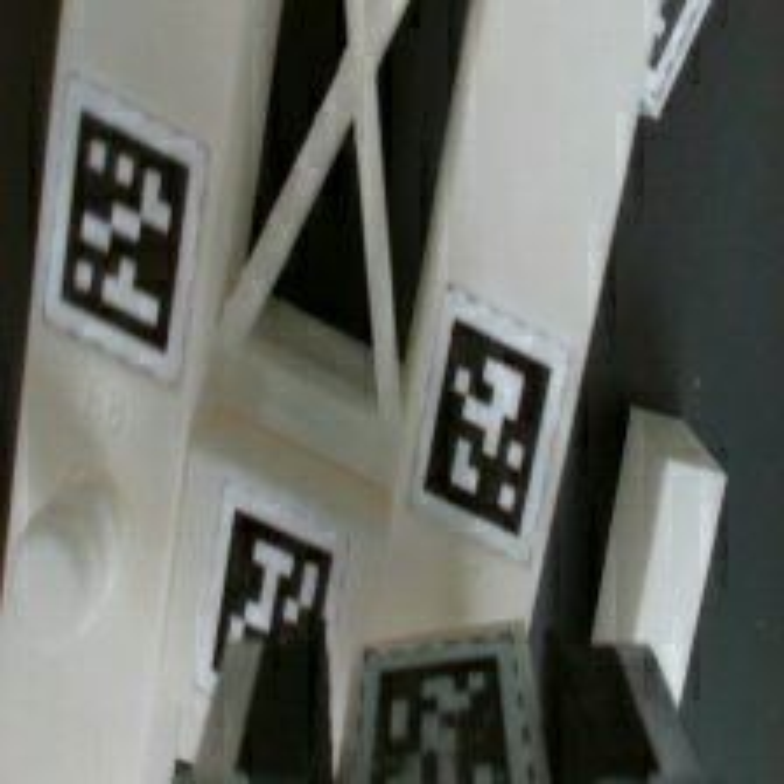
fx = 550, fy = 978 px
To centre the block seen at <670, 491> by extending the frame, which side should I extend, right or left?
=> Right.
If this photo were rotated 360 degrees, which side would the block seen at <670, 491> be on, right or left?
=> Right.
Should the operator aim the camera further left or right to push the square tag seen at <127, 201> out of the frame sooner?
=> Right.
